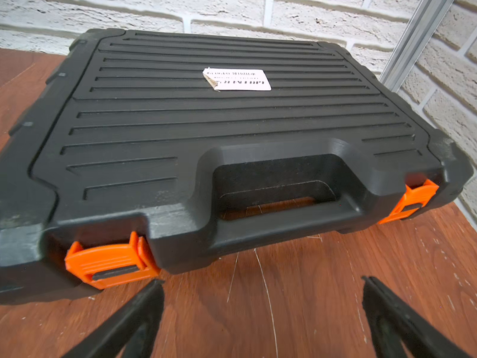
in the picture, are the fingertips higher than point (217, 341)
Yes
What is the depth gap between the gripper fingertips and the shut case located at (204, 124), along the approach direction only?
Roughly 8.4 centimetres
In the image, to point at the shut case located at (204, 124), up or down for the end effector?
Up
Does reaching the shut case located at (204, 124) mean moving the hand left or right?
Left
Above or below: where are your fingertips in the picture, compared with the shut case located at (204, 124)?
Below
